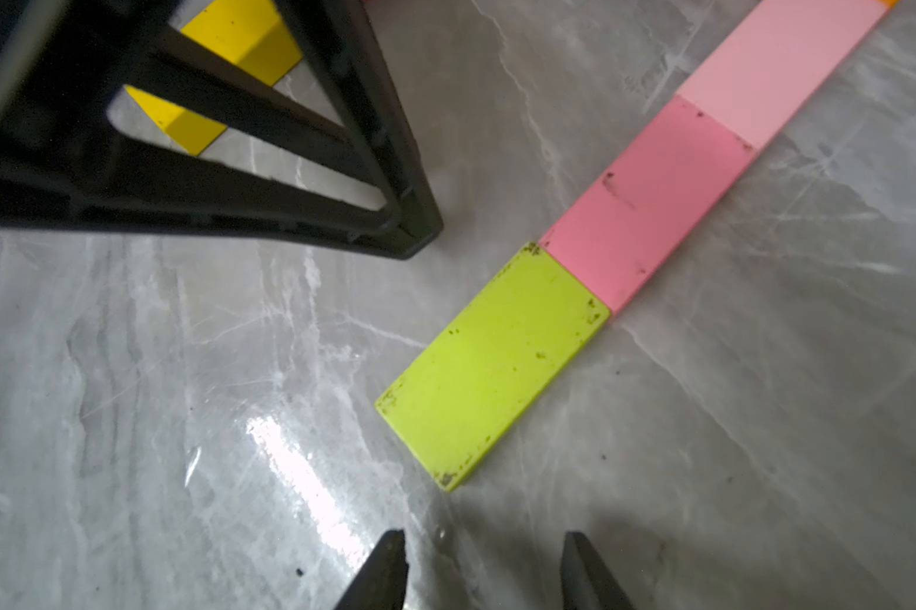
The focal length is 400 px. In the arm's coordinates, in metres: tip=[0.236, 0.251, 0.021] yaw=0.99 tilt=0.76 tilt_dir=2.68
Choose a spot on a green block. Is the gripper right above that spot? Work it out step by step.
Green block: pixel (492, 361)
Spot straight below the gripper: (491, 543)
Offset right in the picture ≈ 0.003 m
Offset up in the picture ≈ 0.044 m
Picture right, in the arm's axes = (cos(yaw), sin(yaw)) = (cos(0.99), sin(0.99)) = (0.549, 0.836)
Picture up, in the arm's axes = (-sin(yaw), cos(yaw)) = (-0.836, 0.549)
Move = offset right · picture right + offset up · picture up = 0.003 · (0.549, 0.836) + 0.044 · (-0.836, 0.549) = (-0.035, 0.027) m
Target = tip + move = (0.236, 0.251) + (-0.035, 0.027) = (0.201, 0.278) m
Distance to move = √((-0.035)² + 0.027²) = 0.044 m
Lined up (within 0.02 m)? 0.044 ≥ 0.02, so no
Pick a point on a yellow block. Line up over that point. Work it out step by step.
Yellow block: pixel (242, 44)
Spot straight below the gripper: (491, 543)
Offset right in the picture ≈ -0.087 m
Offset up in the picture ≈ 0.151 m
Picture right, in the arm's axes = (cos(yaw), sin(yaw)) = (cos(0.99), sin(0.99)) = (0.549, 0.836)
Picture up, in the arm's axes = (-sin(yaw), cos(yaw)) = (-0.836, 0.549)
Move = offset right · picture right + offset up · picture up = -0.087 · (0.549, 0.836) + 0.151 · (-0.836, 0.549) = (-0.174, 0.010) m
Target = tip + move = (0.236, 0.251) + (-0.174, 0.010) = (0.062, 0.261) m
Distance to move = √((-0.174)² + 0.010²) = 0.174 m
Lined up already (within 0.02 m)? 0.174 ≥ 0.02, so no
